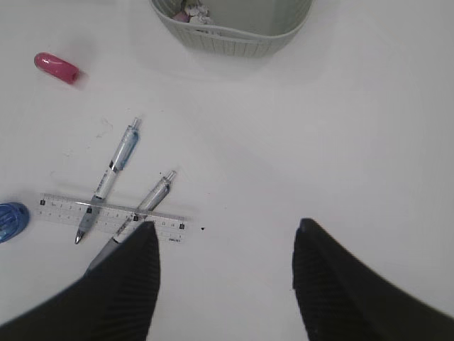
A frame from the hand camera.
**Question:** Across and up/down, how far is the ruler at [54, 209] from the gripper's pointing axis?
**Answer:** left by 17.9 cm, down by 13.2 cm

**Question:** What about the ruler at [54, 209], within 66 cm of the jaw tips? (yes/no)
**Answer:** yes

